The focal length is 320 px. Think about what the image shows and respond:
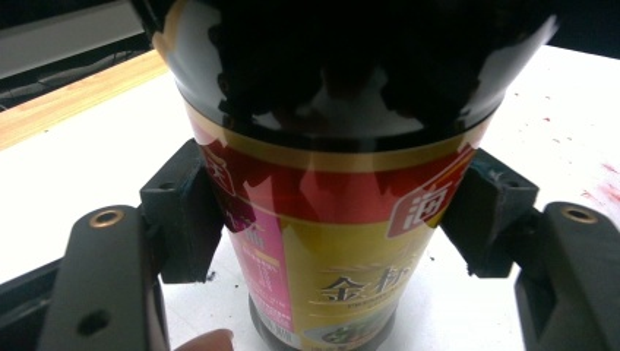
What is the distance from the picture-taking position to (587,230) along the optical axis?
66mm

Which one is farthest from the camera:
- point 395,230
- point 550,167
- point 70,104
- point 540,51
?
point 540,51

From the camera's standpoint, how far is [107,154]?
236 mm

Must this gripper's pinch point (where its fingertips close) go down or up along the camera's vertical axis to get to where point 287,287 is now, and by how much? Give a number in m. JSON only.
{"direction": "down", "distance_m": 0.034}

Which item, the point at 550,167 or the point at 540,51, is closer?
the point at 550,167

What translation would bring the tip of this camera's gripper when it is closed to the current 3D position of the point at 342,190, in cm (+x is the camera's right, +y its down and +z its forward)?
(0.2, 0.8, -4.6)

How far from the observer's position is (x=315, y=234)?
68 millimetres

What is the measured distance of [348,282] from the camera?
78mm

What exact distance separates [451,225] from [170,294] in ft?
0.457

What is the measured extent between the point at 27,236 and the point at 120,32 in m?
1.579

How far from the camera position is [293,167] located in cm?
5.5

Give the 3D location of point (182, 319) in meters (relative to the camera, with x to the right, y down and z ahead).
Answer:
(-0.062, 0.070, 0.153)

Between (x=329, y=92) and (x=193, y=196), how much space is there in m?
0.047

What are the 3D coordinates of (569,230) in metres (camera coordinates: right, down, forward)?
(0.054, 0.011, 0.066)

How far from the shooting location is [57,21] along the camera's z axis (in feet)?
4.096

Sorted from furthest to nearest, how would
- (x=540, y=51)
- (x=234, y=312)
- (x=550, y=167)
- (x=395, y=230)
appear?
(x=540, y=51)
(x=550, y=167)
(x=234, y=312)
(x=395, y=230)

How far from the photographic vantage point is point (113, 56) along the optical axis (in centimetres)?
166.6

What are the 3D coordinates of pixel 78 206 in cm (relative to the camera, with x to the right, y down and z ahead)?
(-14.8, 2.0, 20.1)

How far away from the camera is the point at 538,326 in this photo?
2.55 inches

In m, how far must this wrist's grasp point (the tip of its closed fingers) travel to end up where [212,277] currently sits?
0.101

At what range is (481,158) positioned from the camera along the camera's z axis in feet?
0.288

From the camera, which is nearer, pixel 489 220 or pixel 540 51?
pixel 489 220

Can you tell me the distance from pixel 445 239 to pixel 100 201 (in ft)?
0.710

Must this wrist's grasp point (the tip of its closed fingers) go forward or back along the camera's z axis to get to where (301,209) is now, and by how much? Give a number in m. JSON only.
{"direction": "back", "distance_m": 0.041}

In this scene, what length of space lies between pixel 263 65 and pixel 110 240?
0.048 metres

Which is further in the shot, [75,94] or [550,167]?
[75,94]

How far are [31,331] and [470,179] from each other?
0.339ft
